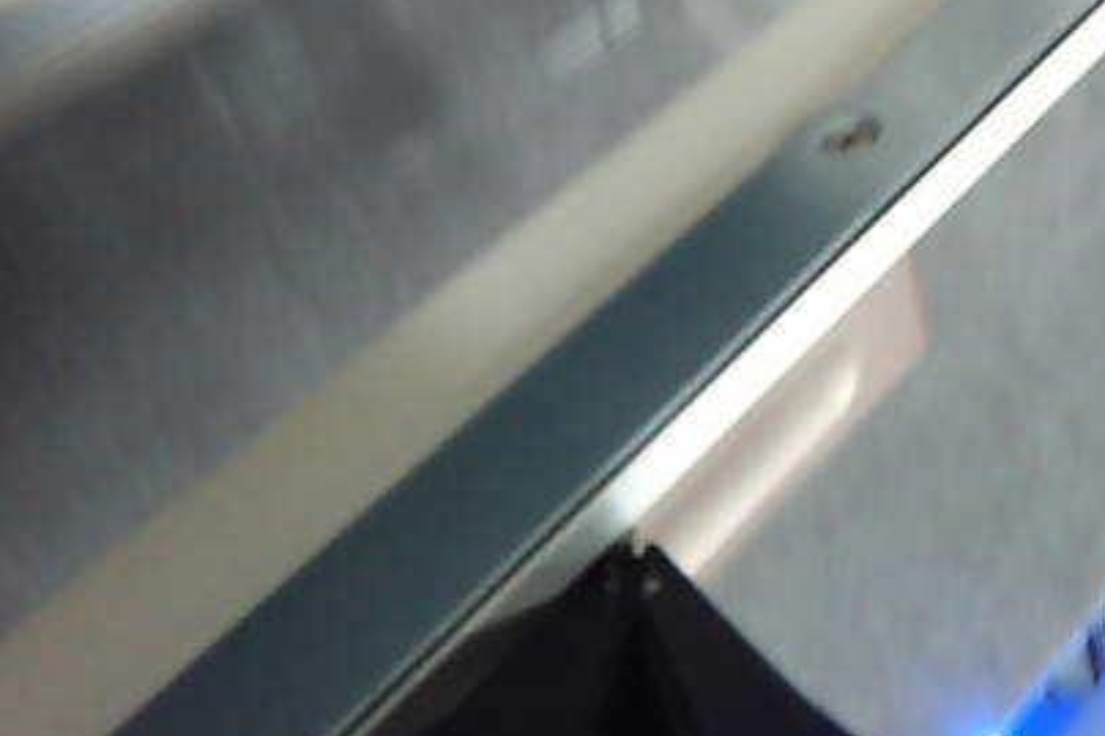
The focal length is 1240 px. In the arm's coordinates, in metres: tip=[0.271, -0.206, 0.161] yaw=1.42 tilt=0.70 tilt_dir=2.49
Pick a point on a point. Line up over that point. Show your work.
Point: at (633, 567)
Spot straight below the gripper: (362, 643)
Gap right in the picture ≈ -0.001 m
Gap up in the picture ≈ 0.007 m
Picture right, in the arm's axes = (cos(yaw), sin(yaw)) = (cos(1.42), sin(1.42)) = (0.150, 0.989)
Picture up, in the arm's axes = (-sin(yaw), cos(yaw)) = (-0.989, 0.150)
Move = gap right · picture right + gap up · picture up = -0.001 · (0.150, 0.989) + 0.007 · (-0.989, 0.150) = (-0.007, 0.000) m
New position = tip + move = (0.271, -0.206) + (-0.007, 0.000) = (0.264, -0.206) m
Distance to move = √((-0.007)² + 0.000²) = 0.007 m
Lined up to begin with (within 0.02 m)? 0.007 < 0.02, so yes
